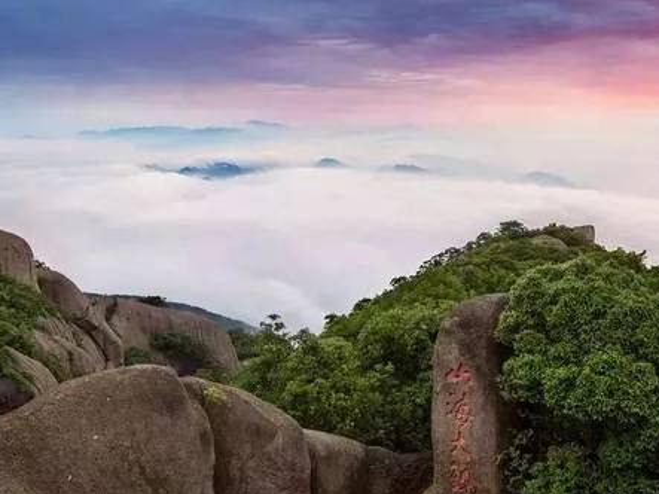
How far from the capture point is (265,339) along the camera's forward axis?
64.1 ft

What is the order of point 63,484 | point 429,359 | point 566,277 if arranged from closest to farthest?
1. point 63,484
2. point 566,277
3. point 429,359

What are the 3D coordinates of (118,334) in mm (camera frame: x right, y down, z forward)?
(-10280, 4234, 45717)

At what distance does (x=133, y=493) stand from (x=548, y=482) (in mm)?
5220

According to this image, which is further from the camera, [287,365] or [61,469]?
[287,365]

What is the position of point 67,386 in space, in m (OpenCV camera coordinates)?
(-3.23, 1.72, 11.63)

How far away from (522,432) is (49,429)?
20.5 feet

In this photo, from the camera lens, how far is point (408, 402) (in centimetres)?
1714

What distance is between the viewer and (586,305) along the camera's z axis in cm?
1238

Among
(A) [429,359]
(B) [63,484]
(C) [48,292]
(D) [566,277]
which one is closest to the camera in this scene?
(B) [63,484]

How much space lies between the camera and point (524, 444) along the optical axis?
12.8 meters

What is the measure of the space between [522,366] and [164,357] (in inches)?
1483

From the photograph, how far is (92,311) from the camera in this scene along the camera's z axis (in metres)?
40.7

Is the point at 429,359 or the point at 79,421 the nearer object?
the point at 79,421

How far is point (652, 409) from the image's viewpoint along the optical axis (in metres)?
11.4

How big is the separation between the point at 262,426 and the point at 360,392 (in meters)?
3.76

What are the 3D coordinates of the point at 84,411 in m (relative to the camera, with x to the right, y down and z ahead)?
(-2.97, 1.99, 11.39)

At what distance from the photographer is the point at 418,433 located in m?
17.1

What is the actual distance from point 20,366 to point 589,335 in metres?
18.8

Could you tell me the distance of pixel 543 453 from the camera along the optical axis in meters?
12.8

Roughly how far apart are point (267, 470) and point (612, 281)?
5558 millimetres

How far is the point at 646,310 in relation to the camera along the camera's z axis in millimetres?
12162

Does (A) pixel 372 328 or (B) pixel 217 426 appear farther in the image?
(A) pixel 372 328
